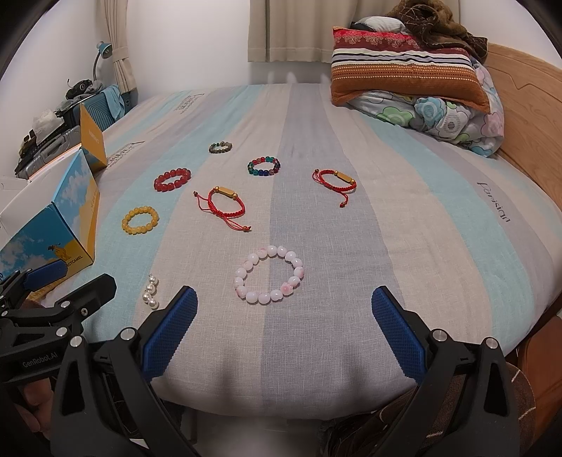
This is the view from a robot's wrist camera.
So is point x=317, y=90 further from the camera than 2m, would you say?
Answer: nope
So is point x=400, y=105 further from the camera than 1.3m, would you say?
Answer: nope
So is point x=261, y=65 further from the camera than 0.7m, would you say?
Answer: yep
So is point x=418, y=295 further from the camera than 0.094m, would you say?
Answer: yep
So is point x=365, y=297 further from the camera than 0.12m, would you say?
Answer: yep
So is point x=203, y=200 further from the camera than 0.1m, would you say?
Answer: yep
